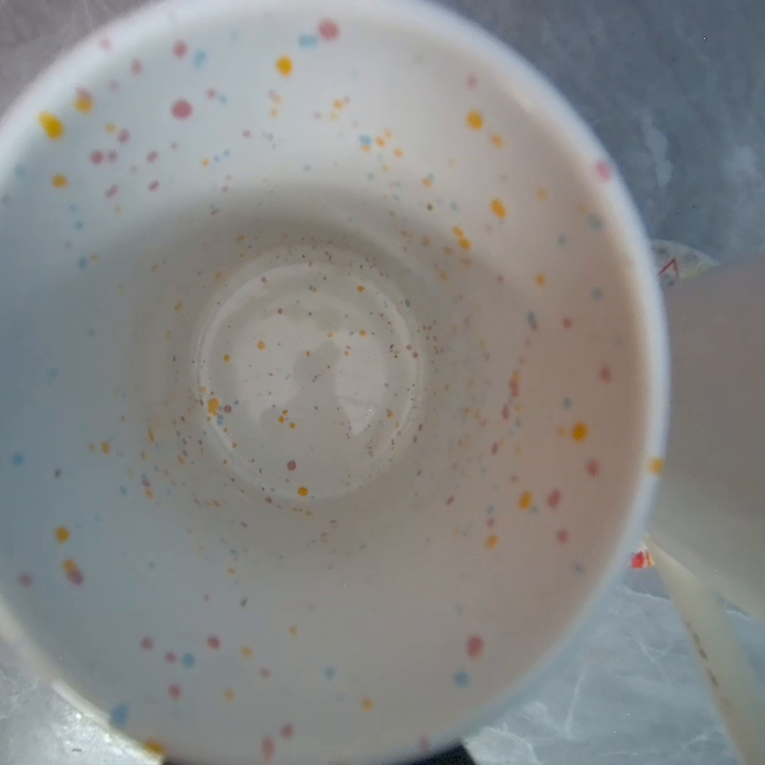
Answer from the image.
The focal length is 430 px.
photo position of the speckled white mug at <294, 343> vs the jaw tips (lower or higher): higher
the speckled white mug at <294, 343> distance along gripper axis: 2.6 inches
